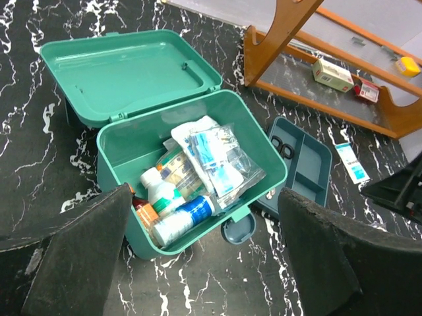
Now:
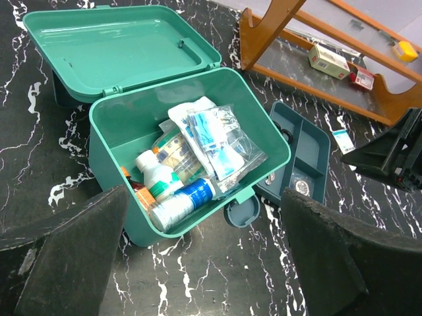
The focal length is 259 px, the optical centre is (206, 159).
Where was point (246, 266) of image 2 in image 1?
[245, 279]
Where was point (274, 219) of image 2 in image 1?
[274, 233]
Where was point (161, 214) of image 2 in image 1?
[162, 230]
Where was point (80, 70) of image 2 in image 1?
[89, 96]
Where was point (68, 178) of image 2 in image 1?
[78, 193]
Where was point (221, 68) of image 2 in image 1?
[222, 91]
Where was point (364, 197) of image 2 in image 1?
[367, 211]
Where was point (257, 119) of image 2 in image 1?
[256, 138]
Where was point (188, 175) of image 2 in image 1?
[190, 191]
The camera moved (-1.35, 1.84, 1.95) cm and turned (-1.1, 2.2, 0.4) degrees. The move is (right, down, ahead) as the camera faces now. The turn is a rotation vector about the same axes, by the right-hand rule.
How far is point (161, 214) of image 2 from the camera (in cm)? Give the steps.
Match in image 1: (162, 230)
Lens distortion: small
Without the rotation = (162, 230) rotated by (1.1, -2.2, -0.4) degrees = (152, 226)
Parallax in y = 226 - 214 = 12 px
Pixels from centre = 226 - 159 = 67 px
Depth = (focal length · move down - pixels from centre · move ahead) / parallax = (259 · 1.84 - 67 · 1.95) / 12 = (476.56 - 130.65) / 12 = 345.91 / 12 = 28.8 cm
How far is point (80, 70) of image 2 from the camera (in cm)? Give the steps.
Match in image 1: (89, 96)
Lens distortion: small
Without the rotation = (89, 96) rotated by (1.1, -2.2, -0.4) degrees = (76, 90)
Parallax in y = 90 - 70 = 20 px
Pixels from centre = 90 - 159 = -69 px
Depth = (focal length · move down - pixels from centre · move ahead) / parallax = (259 · 1.84 - (-69) · 1.95) / 20 = (476.56 - (-134.55)) / 20 = 611.11 / 20 = 30.6 cm
